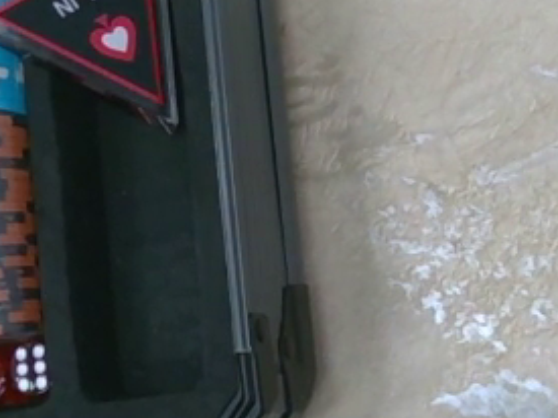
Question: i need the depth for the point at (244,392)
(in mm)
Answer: 228 mm.

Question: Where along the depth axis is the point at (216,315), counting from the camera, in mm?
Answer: 234 mm.

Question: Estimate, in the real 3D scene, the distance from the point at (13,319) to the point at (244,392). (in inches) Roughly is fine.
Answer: 3 in.

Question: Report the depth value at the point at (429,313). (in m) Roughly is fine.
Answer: 0.26 m.

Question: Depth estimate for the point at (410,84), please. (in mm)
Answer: 276 mm.

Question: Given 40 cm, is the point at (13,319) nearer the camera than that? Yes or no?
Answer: Yes.

